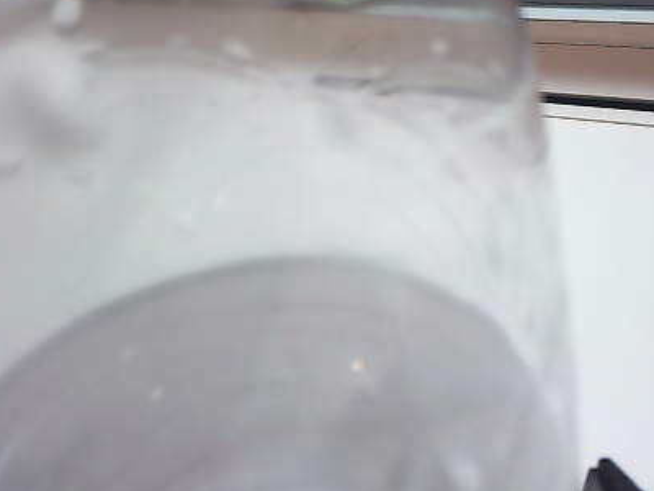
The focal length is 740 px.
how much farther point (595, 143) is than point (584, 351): 11.8 cm
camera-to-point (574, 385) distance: 24.6 cm
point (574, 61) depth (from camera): 46.6 cm
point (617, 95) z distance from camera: 41.6 cm
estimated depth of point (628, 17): 51.0 cm
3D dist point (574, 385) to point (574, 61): 28.6 cm
